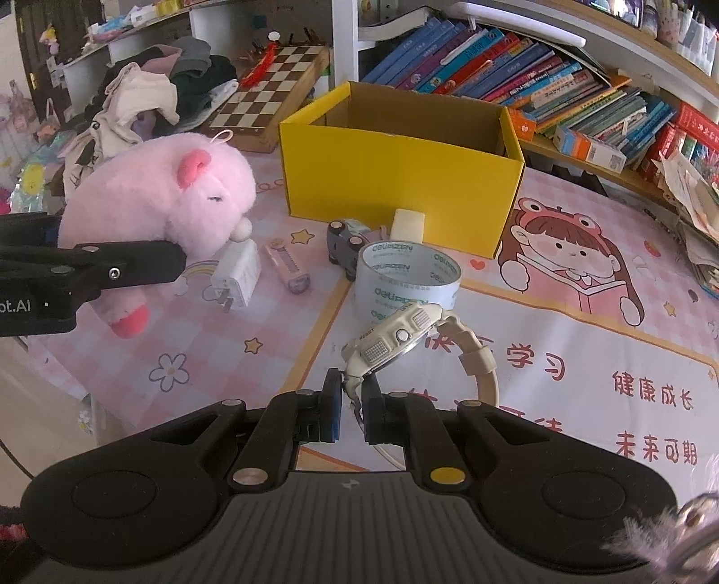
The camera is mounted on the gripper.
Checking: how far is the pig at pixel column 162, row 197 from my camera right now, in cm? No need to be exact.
It's about 11 cm away.
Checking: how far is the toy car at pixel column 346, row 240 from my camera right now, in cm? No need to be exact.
It's about 30 cm away.
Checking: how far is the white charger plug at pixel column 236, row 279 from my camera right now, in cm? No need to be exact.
It's about 26 cm away.
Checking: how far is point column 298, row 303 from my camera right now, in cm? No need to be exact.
It's about 30 cm away.
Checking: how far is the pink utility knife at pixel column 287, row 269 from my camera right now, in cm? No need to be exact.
It's about 31 cm away.
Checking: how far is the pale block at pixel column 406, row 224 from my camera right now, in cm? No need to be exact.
It's about 31 cm away.
